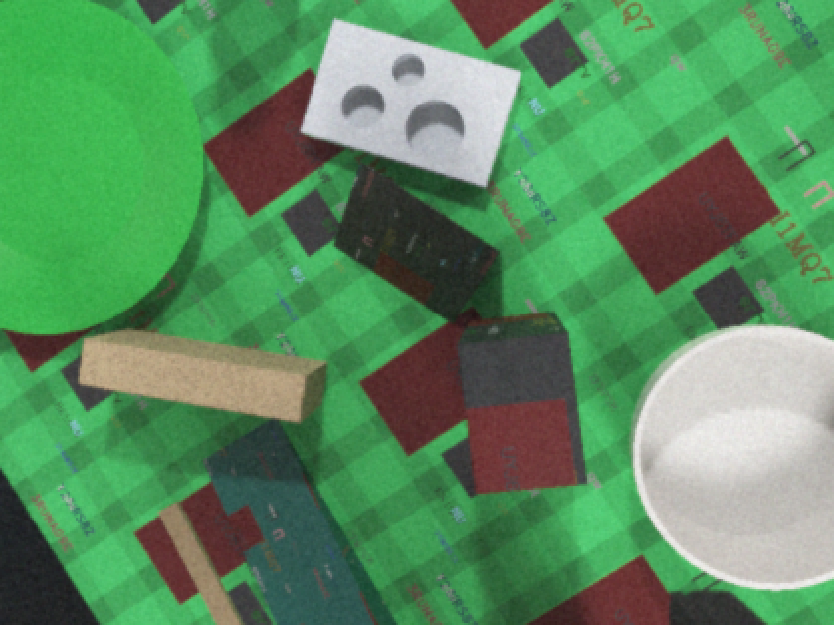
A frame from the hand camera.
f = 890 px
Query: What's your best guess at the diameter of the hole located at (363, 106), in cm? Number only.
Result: 2.4
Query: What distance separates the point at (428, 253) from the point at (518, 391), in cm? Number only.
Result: 11.1
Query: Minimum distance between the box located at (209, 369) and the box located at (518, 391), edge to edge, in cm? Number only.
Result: 8.1
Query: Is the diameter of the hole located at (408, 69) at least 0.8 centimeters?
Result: yes
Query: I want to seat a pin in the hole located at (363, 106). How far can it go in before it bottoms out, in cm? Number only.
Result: 1.4
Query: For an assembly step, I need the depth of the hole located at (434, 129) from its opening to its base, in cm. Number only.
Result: 1.5
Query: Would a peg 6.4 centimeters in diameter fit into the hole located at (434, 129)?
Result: no
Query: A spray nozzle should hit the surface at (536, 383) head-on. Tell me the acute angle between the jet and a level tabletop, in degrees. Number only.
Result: 90
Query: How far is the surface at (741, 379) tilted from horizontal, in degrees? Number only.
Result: 0
